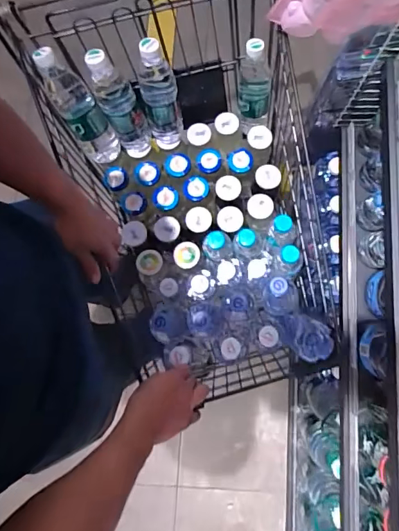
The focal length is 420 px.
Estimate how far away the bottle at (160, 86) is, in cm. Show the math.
Edges: (145, 37), (173, 148)
Actual size ≈ 20.5 cm
Size in the image = sqrt((173 - 145)^2 + (148 - 37)^2) = 114 px
Distance = focal length * actual size / size in the image = 420 * 20.5 / 114 = 75.5 cm
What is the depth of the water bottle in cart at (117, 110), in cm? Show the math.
Edges: (90, 49), (147, 155)
Actual size ≈ 21.3 cm
Size in the image = sqrt((147 - 90)^2 + (155 - 49)^2) = 120 px
Distance = focal length * actual size / size in the image = 420 * 21.3 / 120 = 74.5 cm
